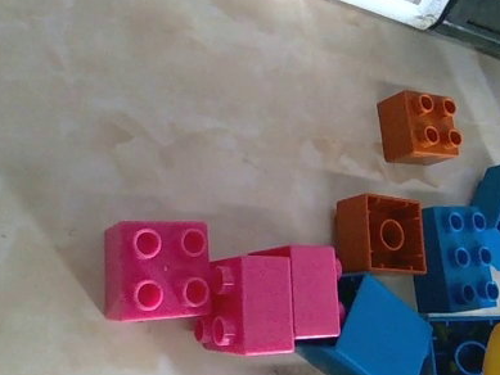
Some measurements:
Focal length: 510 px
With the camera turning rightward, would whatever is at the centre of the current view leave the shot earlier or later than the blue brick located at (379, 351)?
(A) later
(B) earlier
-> B
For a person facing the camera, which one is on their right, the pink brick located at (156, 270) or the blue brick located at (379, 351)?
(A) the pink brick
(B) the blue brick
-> A
